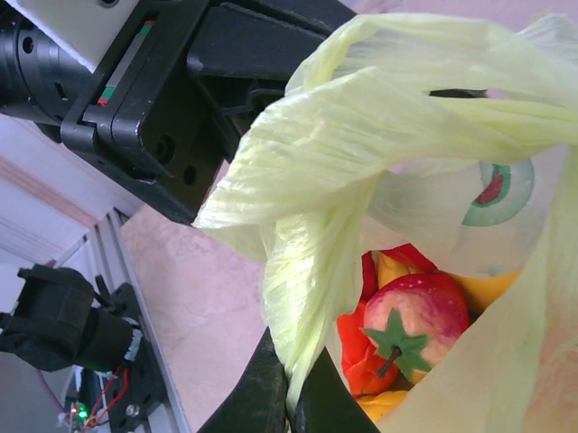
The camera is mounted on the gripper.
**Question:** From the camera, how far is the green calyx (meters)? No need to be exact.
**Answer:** 0.21

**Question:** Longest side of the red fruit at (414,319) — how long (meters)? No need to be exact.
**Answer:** 0.07

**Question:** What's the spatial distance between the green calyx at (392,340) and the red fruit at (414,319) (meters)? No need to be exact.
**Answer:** 0.02

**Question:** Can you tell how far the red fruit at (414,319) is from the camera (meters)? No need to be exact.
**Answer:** 0.20

